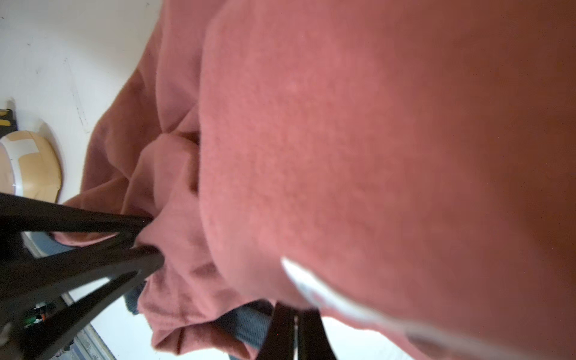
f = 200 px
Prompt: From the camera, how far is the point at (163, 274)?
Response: ~134 mm

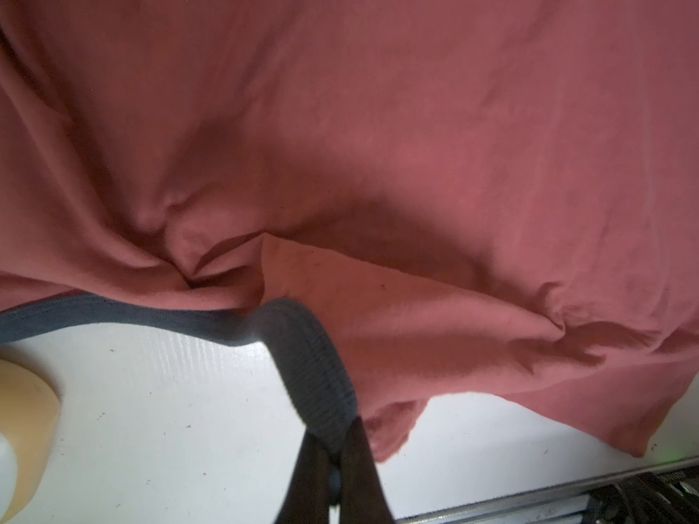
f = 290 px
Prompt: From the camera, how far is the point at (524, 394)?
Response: ~257 mm

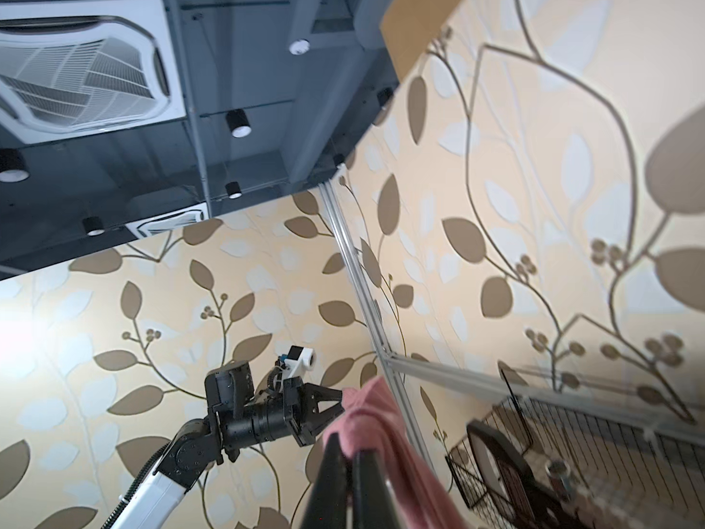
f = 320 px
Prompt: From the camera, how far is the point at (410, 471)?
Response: ~86 mm

